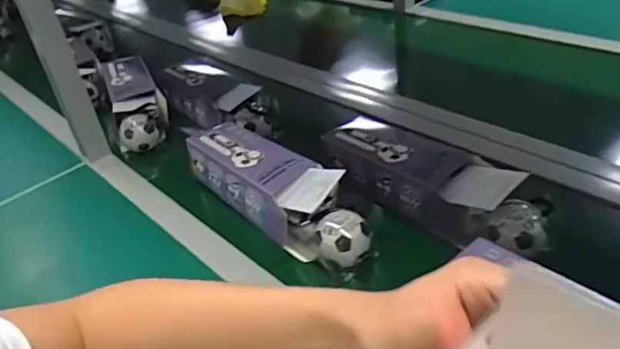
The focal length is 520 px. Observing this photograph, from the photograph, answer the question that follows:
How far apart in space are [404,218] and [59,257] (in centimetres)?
51.2

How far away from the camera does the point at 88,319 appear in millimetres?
384

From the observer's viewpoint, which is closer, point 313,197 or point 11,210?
point 313,197

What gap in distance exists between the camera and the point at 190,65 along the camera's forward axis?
1.111 m

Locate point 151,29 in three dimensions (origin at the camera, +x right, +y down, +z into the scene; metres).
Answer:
(-0.417, -0.383, 1.386)

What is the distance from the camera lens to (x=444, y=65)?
120.4 centimetres

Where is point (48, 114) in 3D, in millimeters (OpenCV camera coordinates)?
(-568, -131, 1142)

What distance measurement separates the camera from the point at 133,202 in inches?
30.47

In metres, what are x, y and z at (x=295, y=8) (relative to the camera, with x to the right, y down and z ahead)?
(-0.043, -0.500, 1.575)

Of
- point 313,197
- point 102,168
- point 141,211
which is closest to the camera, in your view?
point 313,197

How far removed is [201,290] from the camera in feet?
1.235

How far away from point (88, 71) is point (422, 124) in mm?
651

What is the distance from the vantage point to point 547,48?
1.101 meters

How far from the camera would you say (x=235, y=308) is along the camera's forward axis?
35.6 cm

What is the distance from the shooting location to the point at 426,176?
629 mm

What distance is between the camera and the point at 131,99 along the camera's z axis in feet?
2.970

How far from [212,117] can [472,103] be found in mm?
661

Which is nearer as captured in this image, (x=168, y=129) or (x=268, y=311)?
(x=268, y=311)

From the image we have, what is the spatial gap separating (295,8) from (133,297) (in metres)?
1.332

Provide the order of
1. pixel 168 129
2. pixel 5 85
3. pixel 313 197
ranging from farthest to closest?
pixel 5 85
pixel 168 129
pixel 313 197

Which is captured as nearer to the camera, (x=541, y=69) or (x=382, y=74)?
(x=541, y=69)

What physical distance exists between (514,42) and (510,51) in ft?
0.062

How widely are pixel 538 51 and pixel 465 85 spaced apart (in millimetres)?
173
